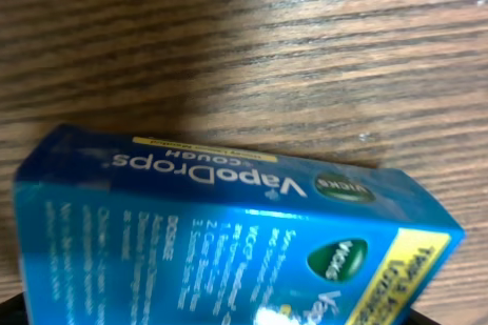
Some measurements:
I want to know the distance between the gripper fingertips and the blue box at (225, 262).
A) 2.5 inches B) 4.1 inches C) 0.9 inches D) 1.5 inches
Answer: D
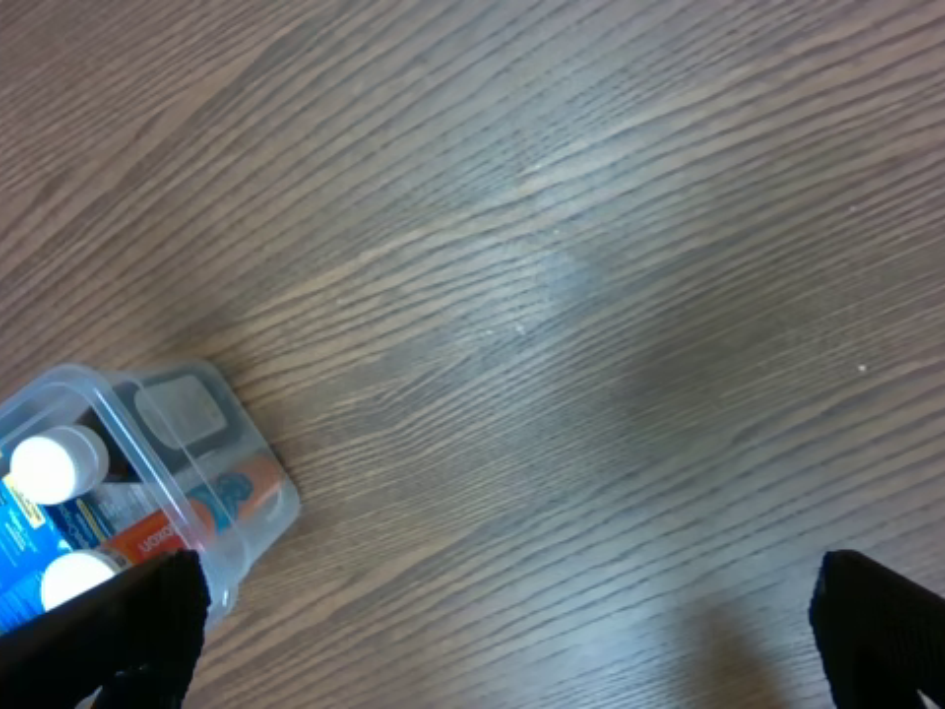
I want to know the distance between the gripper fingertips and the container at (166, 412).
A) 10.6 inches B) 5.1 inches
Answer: A
